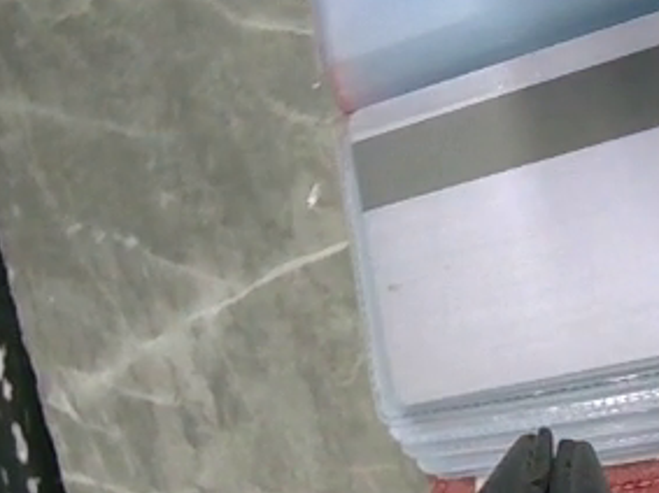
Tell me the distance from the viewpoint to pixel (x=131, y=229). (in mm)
245 mm.
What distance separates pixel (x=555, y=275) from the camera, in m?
0.16 m.
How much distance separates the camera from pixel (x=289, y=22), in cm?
22 cm.
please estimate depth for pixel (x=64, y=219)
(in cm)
26 cm.
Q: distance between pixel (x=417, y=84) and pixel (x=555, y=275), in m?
0.04 m.
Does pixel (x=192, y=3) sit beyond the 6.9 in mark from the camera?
Yes.
